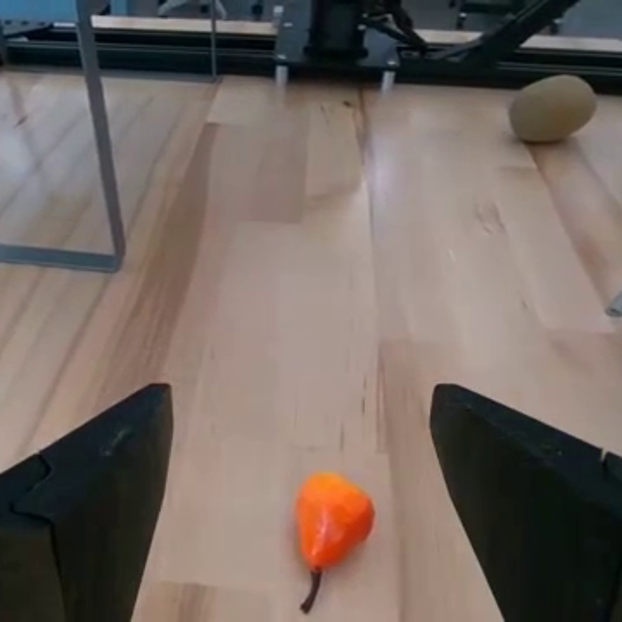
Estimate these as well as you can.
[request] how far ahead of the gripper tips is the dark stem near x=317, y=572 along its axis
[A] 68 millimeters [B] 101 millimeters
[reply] [A] 68 millimeters
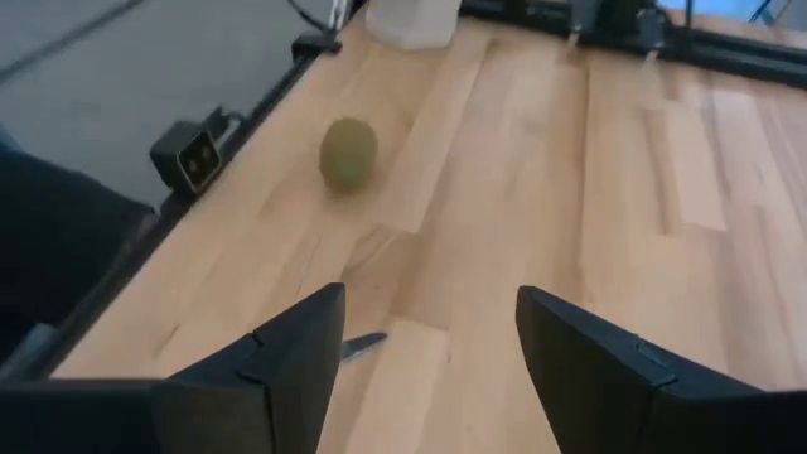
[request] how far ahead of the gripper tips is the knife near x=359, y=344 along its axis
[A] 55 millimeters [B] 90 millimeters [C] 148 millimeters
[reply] [C] 148 millimeters
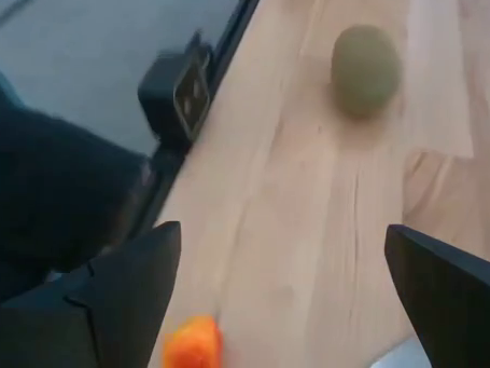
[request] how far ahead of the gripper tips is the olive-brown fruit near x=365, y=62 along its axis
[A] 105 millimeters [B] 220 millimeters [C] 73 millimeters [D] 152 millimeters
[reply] [D] 152 millimeters
